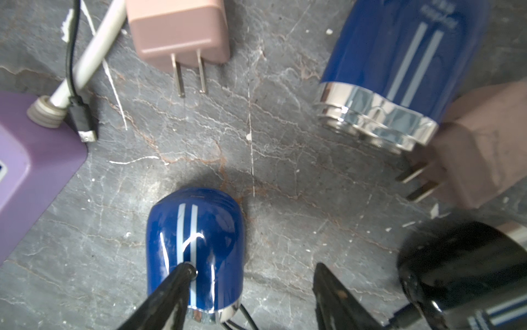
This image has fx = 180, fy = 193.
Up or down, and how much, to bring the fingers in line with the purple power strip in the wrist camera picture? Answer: 5.0 centimetres up.
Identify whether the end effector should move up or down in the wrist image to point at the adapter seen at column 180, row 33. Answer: Up.
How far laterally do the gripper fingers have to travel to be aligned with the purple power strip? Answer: 10.8 centimetres to the left.
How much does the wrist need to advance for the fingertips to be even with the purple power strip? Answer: 2.3 centimetres.
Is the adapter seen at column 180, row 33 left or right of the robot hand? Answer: Left.
